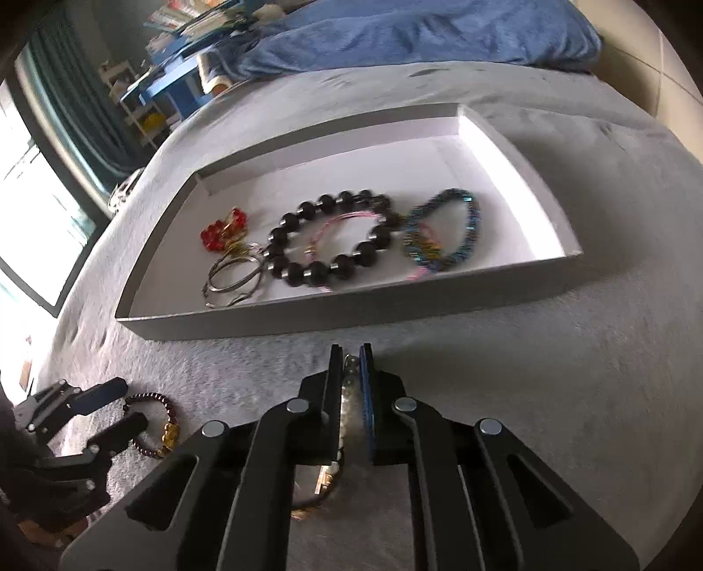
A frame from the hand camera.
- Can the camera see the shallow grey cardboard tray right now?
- yes
